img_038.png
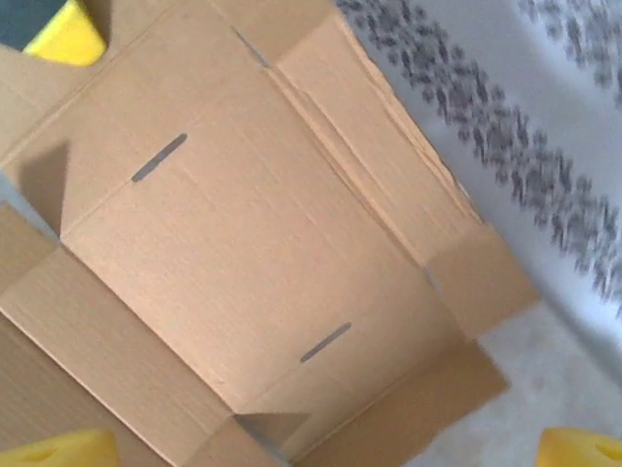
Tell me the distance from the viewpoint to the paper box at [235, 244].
11.9 inches

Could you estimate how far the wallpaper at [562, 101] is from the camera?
18.0 inches

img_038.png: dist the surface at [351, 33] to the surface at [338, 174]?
2.9 inches

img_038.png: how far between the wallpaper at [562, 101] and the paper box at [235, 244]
13.2 inches

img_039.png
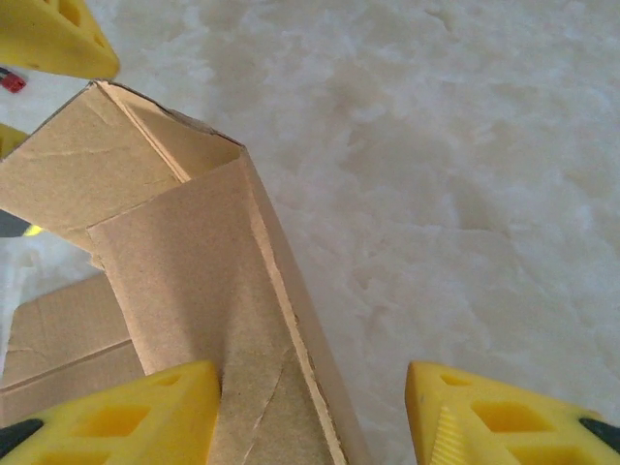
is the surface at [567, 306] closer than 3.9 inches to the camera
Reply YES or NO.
NO

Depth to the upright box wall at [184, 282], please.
3.9 inches

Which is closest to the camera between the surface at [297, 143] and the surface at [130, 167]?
the surface at [130, 167]

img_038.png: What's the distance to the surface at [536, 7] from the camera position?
17.7 inches

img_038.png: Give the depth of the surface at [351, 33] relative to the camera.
10.4 inches

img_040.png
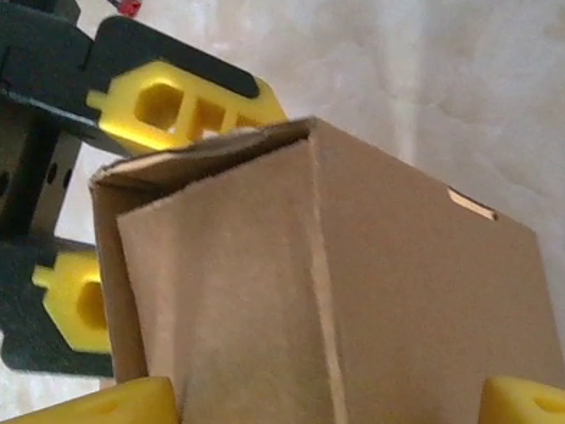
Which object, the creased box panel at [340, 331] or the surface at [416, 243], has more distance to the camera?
the surface at [416, 243]

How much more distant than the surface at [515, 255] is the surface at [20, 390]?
9.0 inches

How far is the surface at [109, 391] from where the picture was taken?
3.4 inches

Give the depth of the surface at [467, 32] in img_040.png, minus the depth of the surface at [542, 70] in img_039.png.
-1.9 inches

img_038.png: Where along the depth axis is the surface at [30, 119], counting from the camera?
10.9 inches

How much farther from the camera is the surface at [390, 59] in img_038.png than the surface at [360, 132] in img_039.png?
12.1 inches

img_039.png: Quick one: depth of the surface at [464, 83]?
11.0 inches

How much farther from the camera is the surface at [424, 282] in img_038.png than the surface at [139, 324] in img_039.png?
8.3 inches

